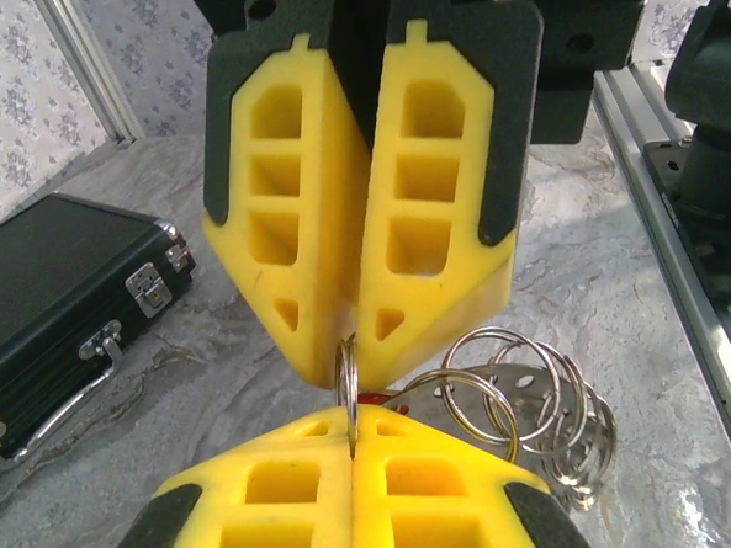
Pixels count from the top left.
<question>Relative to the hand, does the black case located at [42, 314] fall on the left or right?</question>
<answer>left</answer>
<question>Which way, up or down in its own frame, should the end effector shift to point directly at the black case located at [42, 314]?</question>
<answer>down</answer>
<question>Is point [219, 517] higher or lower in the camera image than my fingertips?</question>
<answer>lower</answer>
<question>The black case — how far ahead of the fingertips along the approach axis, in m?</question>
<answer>0.211 meters</answer>
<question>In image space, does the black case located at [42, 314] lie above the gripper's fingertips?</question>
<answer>yes</answer>
